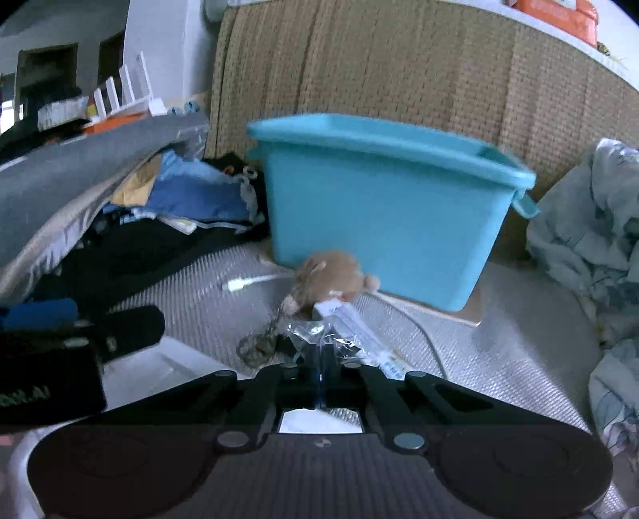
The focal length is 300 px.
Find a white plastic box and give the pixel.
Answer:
[179,371]

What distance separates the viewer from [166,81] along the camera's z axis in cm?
49.5

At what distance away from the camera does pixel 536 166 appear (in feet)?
1.15

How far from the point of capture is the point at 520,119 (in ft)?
1.09

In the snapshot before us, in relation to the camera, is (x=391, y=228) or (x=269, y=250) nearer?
(x=391, y=228)

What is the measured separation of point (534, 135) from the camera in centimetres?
33.3

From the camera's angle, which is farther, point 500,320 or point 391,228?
point 500,320

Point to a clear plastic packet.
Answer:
[352,331]

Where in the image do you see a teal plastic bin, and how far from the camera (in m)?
[380,215], 0.243 m

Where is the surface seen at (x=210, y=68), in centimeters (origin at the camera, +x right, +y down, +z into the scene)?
(-26.2, -51.4, 54.0)

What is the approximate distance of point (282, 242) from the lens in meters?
0.30

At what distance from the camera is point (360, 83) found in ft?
1.29

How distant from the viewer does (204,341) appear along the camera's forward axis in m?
0.23

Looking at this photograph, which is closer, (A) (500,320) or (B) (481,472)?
(B) (481,472)

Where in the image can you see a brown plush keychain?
(331, 275)

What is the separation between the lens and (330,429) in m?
0.15

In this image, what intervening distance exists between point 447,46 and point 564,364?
46.3cm

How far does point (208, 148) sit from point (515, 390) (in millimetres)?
608

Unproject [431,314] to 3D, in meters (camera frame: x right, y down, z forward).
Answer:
(0.109, 0.030, 0.275)

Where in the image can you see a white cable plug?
(239, 284)

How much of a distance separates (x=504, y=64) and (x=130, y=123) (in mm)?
602

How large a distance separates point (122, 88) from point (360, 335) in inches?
31.34
